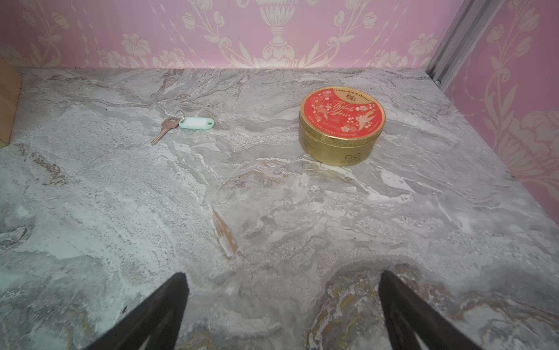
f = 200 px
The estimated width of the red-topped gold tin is 8.8 cm.
